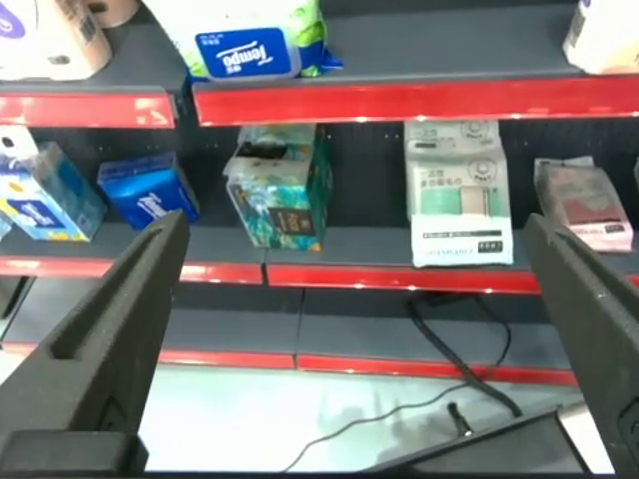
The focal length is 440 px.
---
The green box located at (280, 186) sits 675 millimeters from the camera.
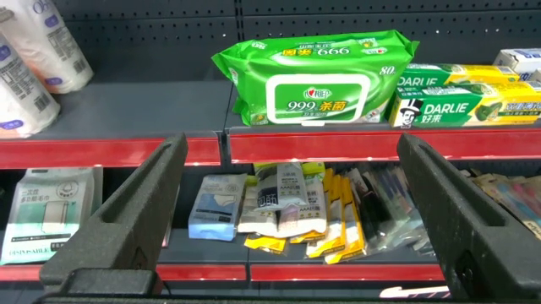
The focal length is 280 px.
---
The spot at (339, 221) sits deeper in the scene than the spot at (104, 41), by 164 millimeters.
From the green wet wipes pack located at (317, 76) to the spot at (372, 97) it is 82 millimeters.
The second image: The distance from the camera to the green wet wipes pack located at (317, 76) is 316 millimeters.
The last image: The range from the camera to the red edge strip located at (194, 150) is 383 millimeters.
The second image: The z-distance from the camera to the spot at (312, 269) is 728 millimeters.
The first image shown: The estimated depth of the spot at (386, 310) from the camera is 1107 millimeters.
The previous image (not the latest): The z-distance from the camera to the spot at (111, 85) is 508 millimeters.
